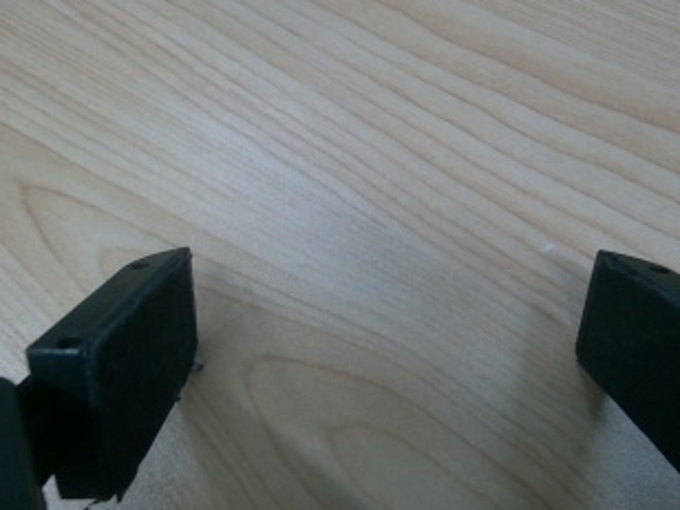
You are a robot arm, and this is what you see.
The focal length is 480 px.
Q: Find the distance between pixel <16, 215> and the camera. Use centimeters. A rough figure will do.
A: Approximately 12 cm.
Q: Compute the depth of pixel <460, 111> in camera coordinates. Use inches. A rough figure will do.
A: The depth is 5 in.
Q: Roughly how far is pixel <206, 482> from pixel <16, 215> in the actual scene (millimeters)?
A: I'd say 81 mm.
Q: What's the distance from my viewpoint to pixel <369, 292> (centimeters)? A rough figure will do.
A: I'd say 11 cm.
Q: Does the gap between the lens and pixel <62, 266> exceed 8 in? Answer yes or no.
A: no
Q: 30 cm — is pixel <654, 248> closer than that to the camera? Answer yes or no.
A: yes
